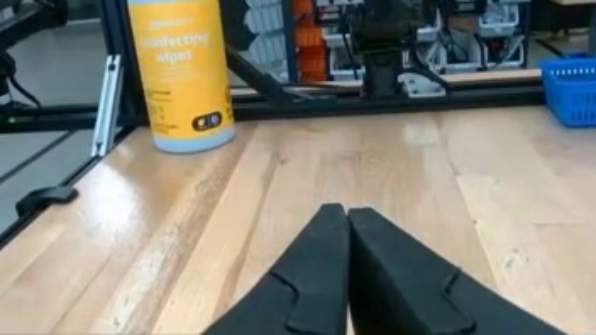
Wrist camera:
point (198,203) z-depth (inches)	21.7
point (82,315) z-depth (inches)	15.9
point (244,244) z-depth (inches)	18.7
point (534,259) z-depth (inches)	16.6
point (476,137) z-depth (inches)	25.4
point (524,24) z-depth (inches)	78.2
